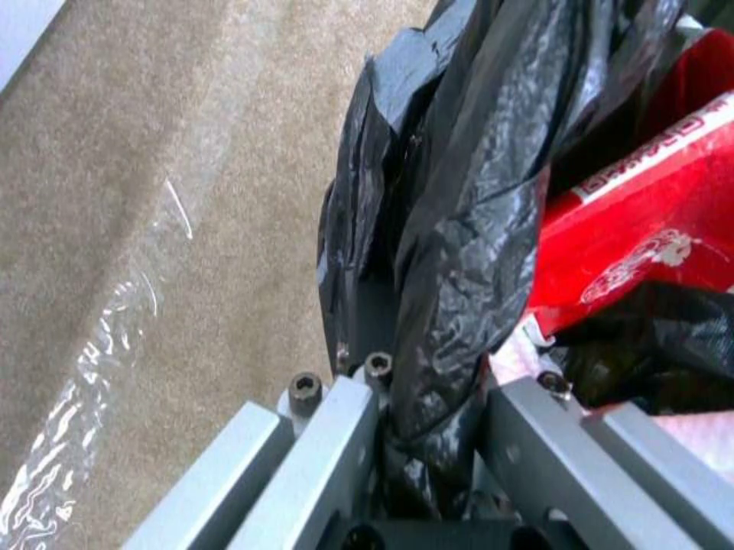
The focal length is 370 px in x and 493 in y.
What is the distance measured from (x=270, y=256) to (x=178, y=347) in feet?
0.42

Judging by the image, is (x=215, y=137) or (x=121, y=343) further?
(x=215, y=137)

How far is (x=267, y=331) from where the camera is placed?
1.455 feet

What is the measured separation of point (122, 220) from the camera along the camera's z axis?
0.41m

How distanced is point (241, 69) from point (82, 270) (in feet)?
0.86

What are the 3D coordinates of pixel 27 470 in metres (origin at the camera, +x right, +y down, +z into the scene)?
(-0.313, 0.136, 0.344)

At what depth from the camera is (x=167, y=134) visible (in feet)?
1.45

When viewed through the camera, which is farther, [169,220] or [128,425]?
[169,220]

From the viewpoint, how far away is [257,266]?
0.46 meters

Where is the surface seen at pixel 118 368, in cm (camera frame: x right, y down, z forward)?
(-25.5, 7.3, 38.3)

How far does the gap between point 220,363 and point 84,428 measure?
13.2 cm

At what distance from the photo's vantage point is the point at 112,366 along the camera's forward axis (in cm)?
38.1

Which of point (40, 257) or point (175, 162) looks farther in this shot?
point (175, 162)

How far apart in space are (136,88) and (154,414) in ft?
0.93

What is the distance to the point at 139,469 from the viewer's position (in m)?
0.37

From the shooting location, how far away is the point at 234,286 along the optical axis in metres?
0.44

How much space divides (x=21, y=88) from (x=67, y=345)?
21.4 centimetres

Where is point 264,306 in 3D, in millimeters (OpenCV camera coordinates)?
(-121, 29, 448)

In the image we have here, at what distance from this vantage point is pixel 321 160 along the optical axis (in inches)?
20.46

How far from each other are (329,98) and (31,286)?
1.261 feet

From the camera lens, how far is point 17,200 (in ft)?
1.23
